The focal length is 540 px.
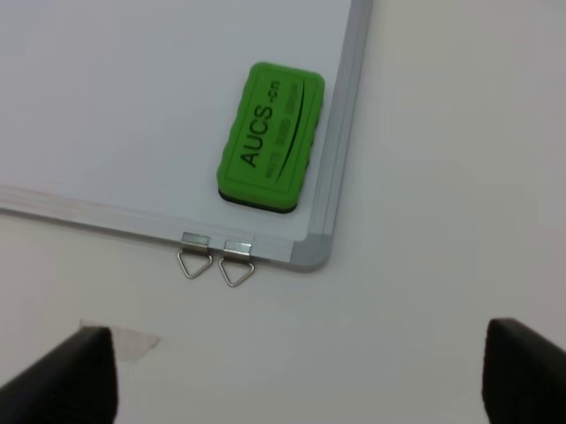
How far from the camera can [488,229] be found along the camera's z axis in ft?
1.205

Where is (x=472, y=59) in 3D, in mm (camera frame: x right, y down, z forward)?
(144, -118, 418)

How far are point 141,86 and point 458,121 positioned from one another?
231 mm

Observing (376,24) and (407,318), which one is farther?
(376,24)

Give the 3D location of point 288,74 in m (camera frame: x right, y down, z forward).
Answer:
(0.003, -0.095, 0.374)

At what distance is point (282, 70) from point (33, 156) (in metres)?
0.179

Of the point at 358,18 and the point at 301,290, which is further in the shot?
the point at 358,18

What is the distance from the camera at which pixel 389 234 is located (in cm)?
36.2

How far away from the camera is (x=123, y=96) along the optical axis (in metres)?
0.387

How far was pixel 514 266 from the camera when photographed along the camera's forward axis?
0.359 m

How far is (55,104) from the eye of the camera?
1.254 ft

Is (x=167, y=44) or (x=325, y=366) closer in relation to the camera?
(x=325, y=366)

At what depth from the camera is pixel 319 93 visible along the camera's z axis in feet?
1.216

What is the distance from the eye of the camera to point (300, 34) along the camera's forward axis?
1.361 feet

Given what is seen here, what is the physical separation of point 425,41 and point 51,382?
15.69 inches

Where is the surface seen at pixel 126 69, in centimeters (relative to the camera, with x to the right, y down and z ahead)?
(-11.6, -10.4, 39.5)

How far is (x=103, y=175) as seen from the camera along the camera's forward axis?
1.198ft

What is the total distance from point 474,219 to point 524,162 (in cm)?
6.1

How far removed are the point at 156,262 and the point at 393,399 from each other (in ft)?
0.555

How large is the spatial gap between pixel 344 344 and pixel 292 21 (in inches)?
9.70

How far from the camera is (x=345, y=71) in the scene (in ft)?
1.322
